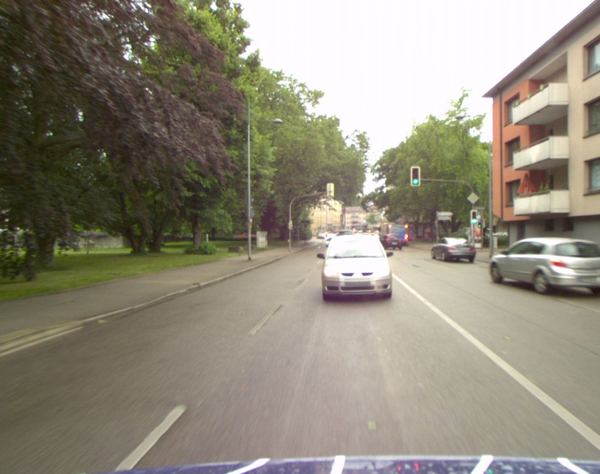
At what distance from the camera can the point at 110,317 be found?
940 centimetres

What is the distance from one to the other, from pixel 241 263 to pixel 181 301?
43.8 feet

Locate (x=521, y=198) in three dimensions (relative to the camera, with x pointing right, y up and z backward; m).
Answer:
(13.56, 2.34, -25.18)

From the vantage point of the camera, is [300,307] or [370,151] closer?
[300,307]

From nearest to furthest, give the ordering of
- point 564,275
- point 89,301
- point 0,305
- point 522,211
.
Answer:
1. point 564,275
2. point 0,305
3. point 89,301
4. point 522,211

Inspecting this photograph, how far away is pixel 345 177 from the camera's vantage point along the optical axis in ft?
164

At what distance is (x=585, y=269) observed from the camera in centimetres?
920

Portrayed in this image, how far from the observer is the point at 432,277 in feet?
51.6

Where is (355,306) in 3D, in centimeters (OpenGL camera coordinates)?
(133, -159, -994)

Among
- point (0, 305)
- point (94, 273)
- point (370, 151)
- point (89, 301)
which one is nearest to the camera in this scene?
point (0, 305)

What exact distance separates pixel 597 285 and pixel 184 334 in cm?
880

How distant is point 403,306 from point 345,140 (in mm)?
55834

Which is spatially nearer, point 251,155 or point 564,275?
point 564,275

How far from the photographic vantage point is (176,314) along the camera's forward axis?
10187 millimetres

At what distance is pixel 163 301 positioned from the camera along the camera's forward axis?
12.0 meters

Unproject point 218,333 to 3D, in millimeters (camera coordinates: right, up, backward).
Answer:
(-1376, -1695, -7783)

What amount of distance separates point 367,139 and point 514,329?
54.8m

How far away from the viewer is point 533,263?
10.7 m

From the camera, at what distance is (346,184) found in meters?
47.5

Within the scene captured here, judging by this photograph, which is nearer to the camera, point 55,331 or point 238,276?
point 55,331

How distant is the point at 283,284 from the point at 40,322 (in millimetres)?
7871

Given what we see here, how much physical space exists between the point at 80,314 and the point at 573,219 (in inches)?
892

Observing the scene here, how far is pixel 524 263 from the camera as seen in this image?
36.9 feet
